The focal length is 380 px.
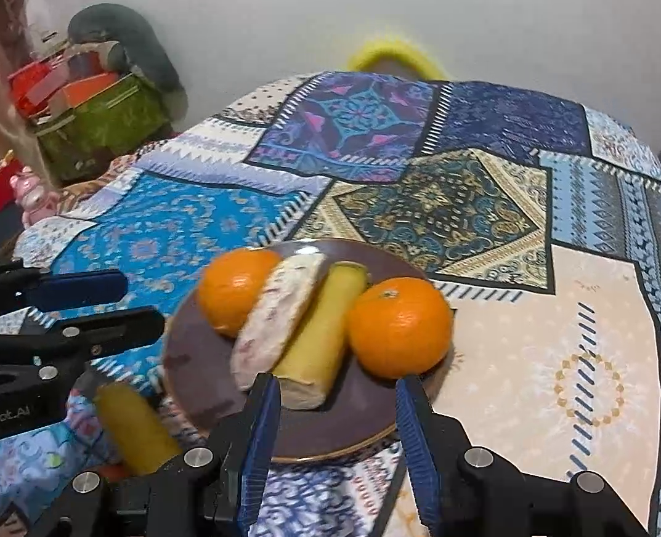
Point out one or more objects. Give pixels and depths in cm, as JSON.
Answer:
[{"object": "dark purple plate", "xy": [198, 360], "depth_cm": 25.0}, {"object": "loose yellow fruit", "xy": [137, 428], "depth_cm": 19.7}]

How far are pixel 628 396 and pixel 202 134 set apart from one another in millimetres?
560

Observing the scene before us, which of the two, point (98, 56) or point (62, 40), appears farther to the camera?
point (62, 40)

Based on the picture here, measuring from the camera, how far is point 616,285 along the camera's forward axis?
0.257 m

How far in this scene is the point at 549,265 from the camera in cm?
28.6

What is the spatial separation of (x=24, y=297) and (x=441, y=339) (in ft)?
0.734

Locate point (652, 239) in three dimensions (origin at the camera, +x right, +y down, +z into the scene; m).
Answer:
(0.327, -0.037, 0.285)

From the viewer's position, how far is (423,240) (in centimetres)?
33.1

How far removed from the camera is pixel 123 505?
0.059 meters

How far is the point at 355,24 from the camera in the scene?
1085 mm

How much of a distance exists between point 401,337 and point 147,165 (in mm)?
444

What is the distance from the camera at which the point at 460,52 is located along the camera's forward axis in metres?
1.040

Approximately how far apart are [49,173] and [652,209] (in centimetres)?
196.6

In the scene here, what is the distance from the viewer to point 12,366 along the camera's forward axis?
9.5 centimetres

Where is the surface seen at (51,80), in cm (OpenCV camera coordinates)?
(-112.2, -78.6, 109.3)

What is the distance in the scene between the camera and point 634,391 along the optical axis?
185 mm

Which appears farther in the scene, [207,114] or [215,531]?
[207,114]

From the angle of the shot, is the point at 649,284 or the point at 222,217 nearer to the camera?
the point at 649,284
